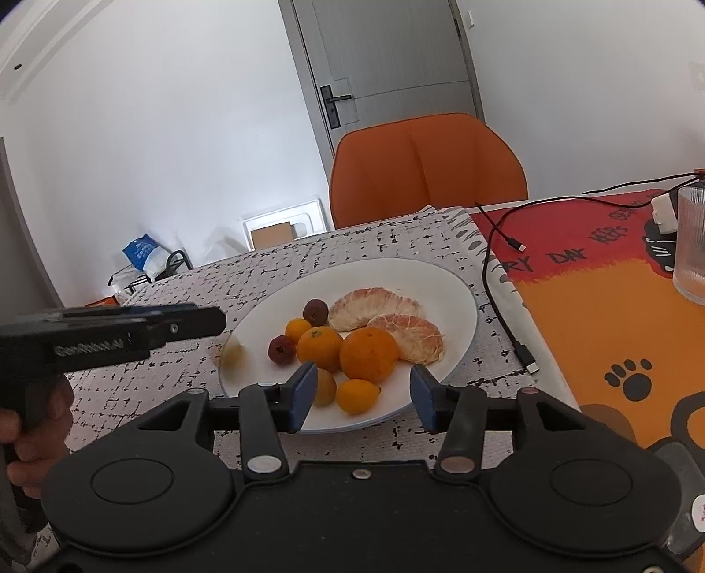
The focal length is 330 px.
If the robot picked up the white plate @ (446, 299), which way would it have to carry it in the image to reach the small orange fruit @ (356, 396), down or up?
down
Would the gripper, opening to 4 cm, be too small for the small orange fruit @ (356, 396)?
nope
Moving the dark red fruit @ (282, 349) horizontally to reach the white plate @ (446, 299): right or left?
right
In camera terms, the target is the small orange fruit @ (356, 396): what left/right, up/down and forward/back move should the dark red fruit @ (282, 349) make to get there?
6.2 cm right, 1.8 cm down, 6.4 cm back
